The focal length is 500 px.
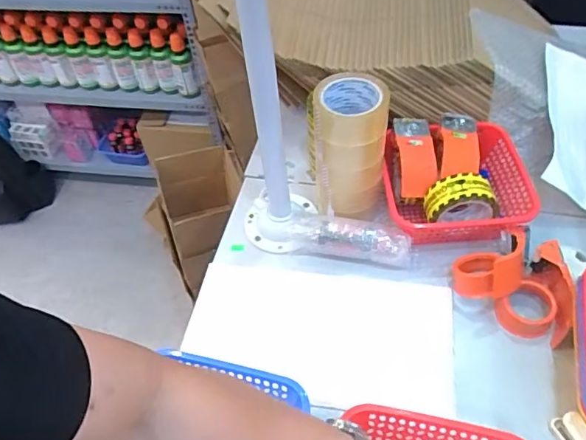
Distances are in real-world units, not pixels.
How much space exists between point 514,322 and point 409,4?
632mm

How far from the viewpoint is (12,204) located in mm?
1842

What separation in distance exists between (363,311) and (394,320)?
5.0 centimetres

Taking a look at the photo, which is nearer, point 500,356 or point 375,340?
point 500,356

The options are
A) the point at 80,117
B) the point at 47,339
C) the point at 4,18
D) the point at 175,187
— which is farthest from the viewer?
the point at 80,117

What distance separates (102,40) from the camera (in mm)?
1546

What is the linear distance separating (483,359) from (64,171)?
5.690 ft

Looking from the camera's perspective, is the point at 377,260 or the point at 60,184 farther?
the point at 60,184

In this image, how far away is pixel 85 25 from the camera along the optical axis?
1.503 m

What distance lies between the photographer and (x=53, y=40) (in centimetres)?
154.3

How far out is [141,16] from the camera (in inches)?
56.10

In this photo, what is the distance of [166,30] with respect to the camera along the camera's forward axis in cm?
145.7

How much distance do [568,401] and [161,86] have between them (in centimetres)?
137.5

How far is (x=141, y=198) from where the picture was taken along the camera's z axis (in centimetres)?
188.6

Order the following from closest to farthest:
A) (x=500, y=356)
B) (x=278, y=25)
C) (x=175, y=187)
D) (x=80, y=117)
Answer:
(x=500, y=356), (x=278, y=25), (x=175, y=187), (x=80, y=117)

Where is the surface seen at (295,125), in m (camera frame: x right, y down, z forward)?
(0.005, -0.184, 0.987)

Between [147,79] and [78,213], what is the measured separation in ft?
2.242

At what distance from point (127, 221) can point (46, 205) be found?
0.307 m

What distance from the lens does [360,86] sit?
712mm

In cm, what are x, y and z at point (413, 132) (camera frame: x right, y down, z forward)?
(20.3, -14.7, 84.8)

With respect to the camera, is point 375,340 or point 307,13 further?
point 307,13

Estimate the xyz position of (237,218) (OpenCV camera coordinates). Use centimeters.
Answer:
(-9.5, -0.3, 87.0)

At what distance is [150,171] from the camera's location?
1859mm
